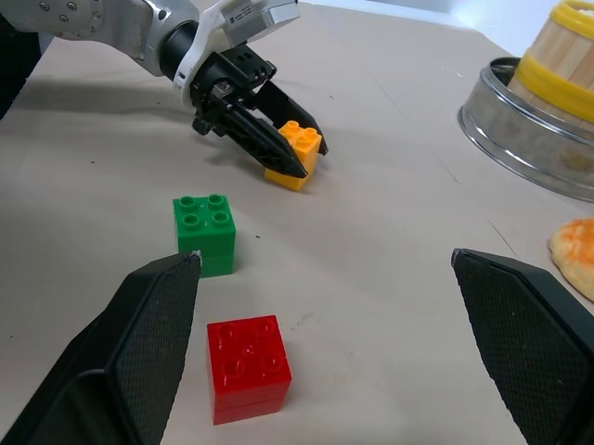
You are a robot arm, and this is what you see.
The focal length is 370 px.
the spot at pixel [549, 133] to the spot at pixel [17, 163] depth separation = 0.093 m
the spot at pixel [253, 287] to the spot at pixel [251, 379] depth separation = 0.074 m
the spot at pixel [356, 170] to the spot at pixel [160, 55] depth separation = 0.051 m
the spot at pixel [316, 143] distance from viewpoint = 0.288 m
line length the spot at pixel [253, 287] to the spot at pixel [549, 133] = 0.324 m
